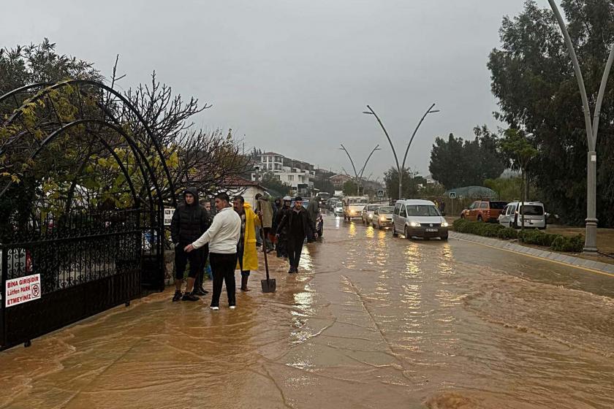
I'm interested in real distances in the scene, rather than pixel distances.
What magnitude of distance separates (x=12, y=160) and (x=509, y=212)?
90.0 feet

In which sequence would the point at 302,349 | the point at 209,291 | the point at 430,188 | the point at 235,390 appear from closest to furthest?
the point at 235,390, the point at 302,349, the point at 209,291, the point at 430,188

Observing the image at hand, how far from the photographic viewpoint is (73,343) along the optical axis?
6469 mm

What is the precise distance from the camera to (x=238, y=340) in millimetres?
6684

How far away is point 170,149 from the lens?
12703mm

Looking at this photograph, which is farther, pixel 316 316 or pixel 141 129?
pixel 141 129

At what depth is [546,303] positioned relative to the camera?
9.30 meters

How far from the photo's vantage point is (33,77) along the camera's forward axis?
774 inches

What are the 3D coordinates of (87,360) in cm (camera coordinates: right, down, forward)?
(-236, 168, 582)

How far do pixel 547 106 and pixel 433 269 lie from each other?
20.1 meters

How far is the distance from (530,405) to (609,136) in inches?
1037

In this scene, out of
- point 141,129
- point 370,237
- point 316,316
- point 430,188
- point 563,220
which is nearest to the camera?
point 316,316

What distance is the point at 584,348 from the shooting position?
257 inches

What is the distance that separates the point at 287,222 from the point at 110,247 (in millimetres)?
5307

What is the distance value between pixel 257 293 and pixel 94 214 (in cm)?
320

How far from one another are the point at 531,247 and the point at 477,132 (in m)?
24.6

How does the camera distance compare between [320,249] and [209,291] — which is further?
[320,249]

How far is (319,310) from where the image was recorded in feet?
27.9

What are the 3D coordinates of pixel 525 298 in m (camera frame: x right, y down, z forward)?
(3.95, 1.70, 9.79)

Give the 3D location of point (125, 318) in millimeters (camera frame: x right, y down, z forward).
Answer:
(-2609, 1643, 7789)

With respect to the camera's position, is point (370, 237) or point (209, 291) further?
point (370, 237)

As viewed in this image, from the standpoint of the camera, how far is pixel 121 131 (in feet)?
26.6

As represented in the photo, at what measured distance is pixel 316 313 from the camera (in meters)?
8.30
